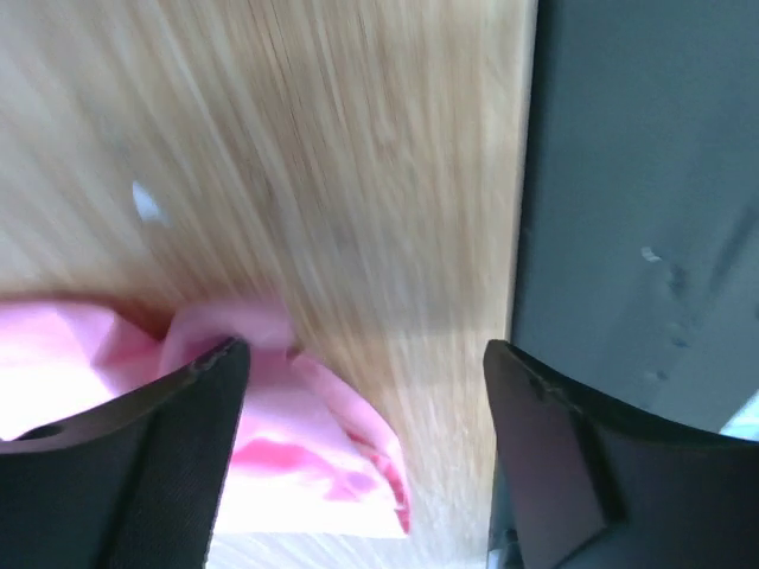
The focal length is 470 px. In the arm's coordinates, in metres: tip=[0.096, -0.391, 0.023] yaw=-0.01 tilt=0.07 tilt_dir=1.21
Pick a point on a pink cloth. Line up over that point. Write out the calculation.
Pink cloth: pixel (317, 459)
Spot straight below the gripper: (369, 314)
Gap right in the picture ≈ -0.024 m
Gap up in the picture ≈ -0.084 m
Picture right, in the arm's axes = (cos(yaw), sin(yaw)) = (cos(-0.01), sin(-0.01)) = (1.000, -0.010)
Picture up, in the arm's axes = (-sin(yaw), cos(yaw)) = (0.010, 1.000)
Move = gap right × picture right + gap up × picture up = -0.024 × (1.000, -0.010) + (-0.084) × (0.010, 1.000) = (-0.025, -0.084) m
New position = tip + move = (0.096, -0.391) + (-0.025, -0.084) = (0.071, -0.475) m
Distance to move = √((-0.025)² + (-0.084)²) = 0.088 m
Lined up to begin with (within 0.02 m)? 0.088 ≥ 0.02, so no
